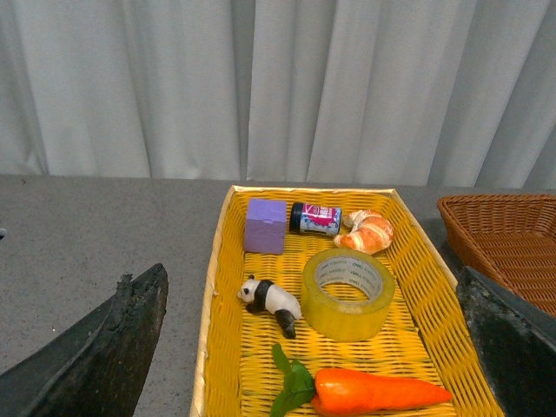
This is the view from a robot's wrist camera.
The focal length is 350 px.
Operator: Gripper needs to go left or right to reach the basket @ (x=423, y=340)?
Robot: Right
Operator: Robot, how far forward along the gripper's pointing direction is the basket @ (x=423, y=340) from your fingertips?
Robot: Approximately 20.0 centimetres
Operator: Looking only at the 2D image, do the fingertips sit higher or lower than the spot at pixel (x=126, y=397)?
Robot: Higher
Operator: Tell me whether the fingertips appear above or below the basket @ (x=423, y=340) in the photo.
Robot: Above
